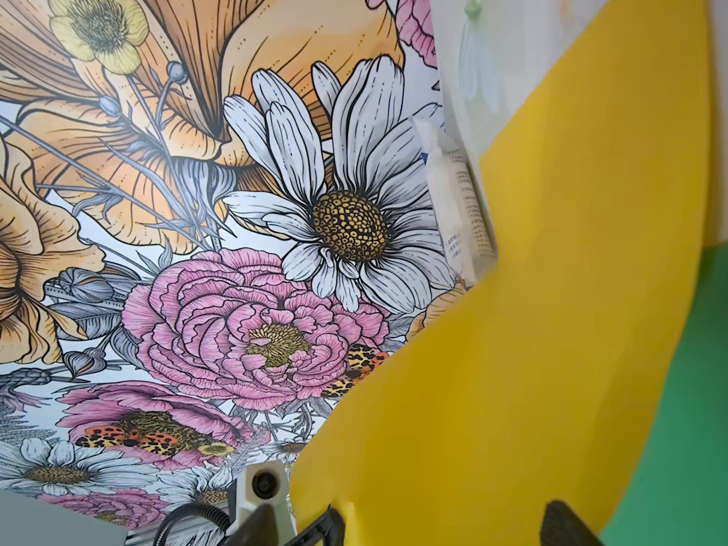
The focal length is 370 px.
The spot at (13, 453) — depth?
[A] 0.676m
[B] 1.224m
[A]
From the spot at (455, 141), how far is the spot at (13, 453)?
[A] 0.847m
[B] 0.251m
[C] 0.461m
[A]
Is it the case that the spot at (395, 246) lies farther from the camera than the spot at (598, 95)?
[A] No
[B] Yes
[B]
